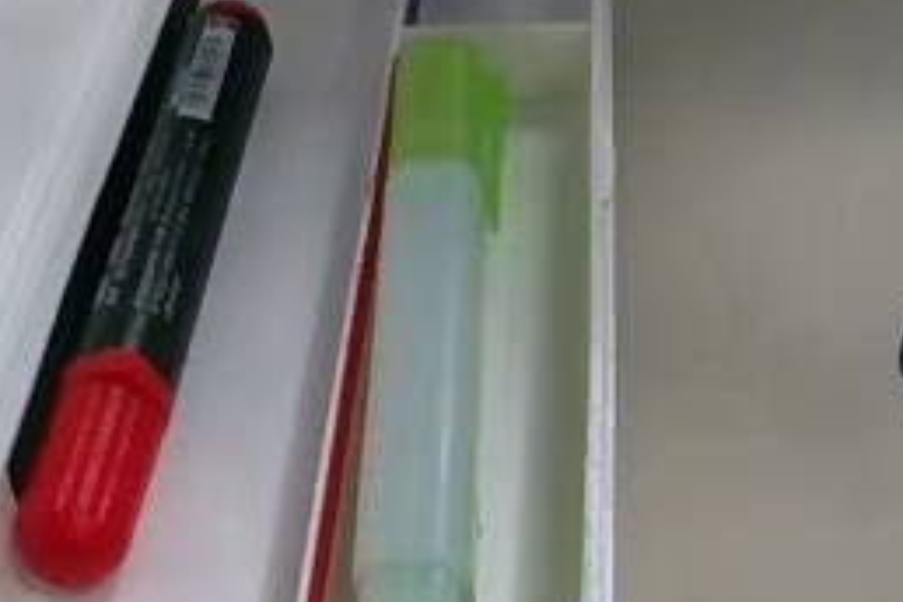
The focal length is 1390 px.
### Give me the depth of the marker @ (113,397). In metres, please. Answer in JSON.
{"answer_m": 0.204}

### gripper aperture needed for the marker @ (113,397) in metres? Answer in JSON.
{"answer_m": 0.015}

